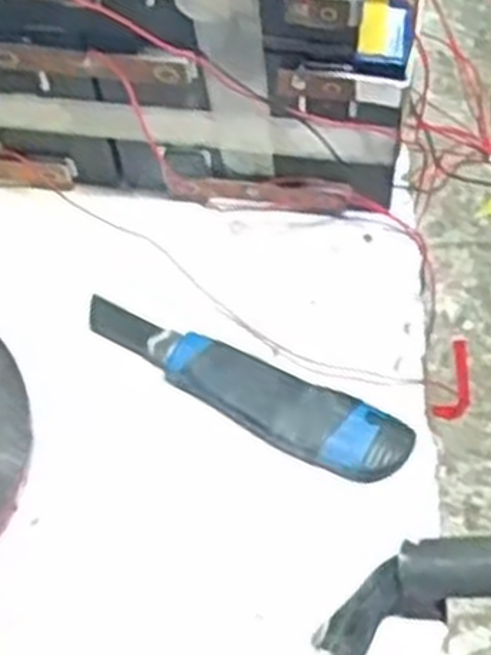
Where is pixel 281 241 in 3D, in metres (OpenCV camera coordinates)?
(0.022, -0.051, 0.667)

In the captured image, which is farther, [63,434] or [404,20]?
[63,434]

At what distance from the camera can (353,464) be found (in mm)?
596

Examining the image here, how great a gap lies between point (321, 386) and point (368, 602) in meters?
0.117

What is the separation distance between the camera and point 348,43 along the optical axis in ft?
1.705

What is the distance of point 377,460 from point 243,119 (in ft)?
0.642

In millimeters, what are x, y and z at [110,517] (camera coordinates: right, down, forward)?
(-69, 97, 612)

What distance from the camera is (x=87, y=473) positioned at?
0.619m

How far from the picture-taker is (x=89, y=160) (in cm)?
66.1

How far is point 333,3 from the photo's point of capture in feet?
1.604

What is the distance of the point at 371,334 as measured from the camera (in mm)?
633

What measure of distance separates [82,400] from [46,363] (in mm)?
30

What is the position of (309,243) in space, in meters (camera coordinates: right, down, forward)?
(0.038, -0.050, 0.666)

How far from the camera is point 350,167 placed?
0.623 meters

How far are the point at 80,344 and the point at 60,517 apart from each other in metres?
0.093

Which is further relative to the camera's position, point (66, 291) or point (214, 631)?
point (66, 291)

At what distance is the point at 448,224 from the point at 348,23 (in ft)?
3.318

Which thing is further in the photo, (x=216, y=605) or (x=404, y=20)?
(x=216, y=605)

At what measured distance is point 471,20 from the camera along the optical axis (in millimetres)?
1613

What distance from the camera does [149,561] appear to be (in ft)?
1.984
